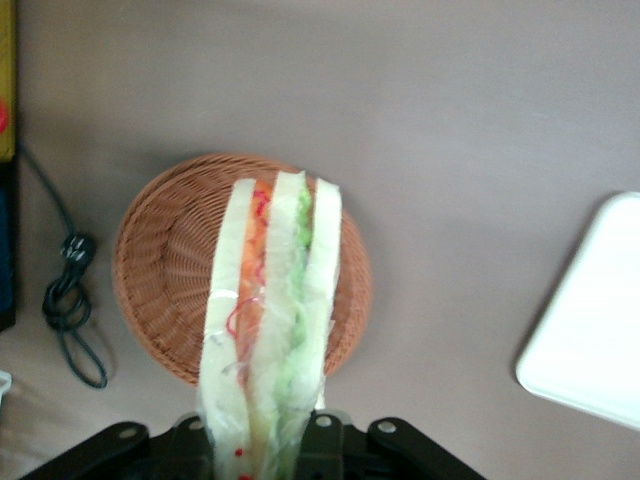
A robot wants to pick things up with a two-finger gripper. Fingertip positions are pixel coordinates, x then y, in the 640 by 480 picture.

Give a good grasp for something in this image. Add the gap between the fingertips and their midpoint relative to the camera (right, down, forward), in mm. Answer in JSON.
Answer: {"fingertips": [[56, 259], [102, 273]], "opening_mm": 63, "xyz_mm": [-318, 29, 504]}

